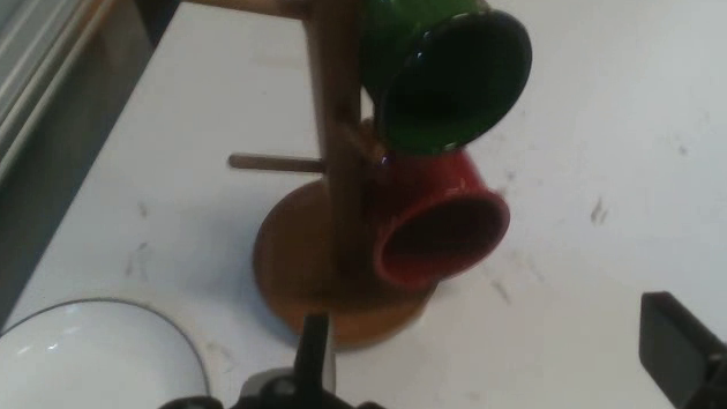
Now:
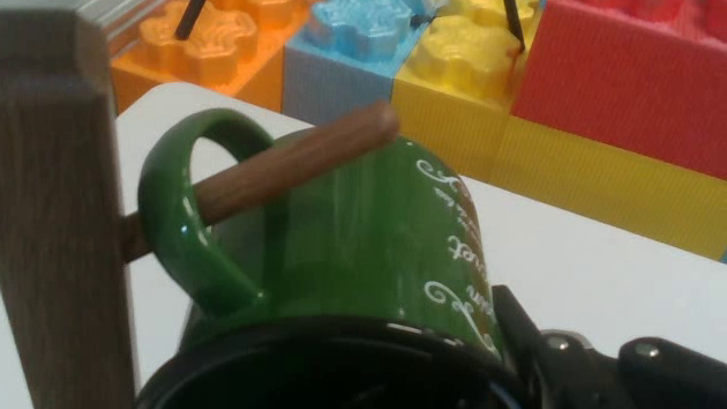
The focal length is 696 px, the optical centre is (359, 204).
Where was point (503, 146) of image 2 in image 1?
out of view
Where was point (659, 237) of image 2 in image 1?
out of view
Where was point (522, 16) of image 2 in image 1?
out of view
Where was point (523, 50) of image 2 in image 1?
out of view
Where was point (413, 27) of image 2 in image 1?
out of view
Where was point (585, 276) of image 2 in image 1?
[581, 0]
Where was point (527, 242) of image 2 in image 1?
out of view
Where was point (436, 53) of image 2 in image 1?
out of view
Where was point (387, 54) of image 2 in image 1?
out of view
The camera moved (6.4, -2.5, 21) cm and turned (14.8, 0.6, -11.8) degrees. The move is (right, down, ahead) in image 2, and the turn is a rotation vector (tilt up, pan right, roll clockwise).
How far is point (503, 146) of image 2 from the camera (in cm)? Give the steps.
In image 1: out of view, so can't triangulate
Estimated depth ≈ 88.9 cm
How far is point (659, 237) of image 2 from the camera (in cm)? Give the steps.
In image 1: out of view, so can't triangulate
Estimated depth ≈ 90.0 cm
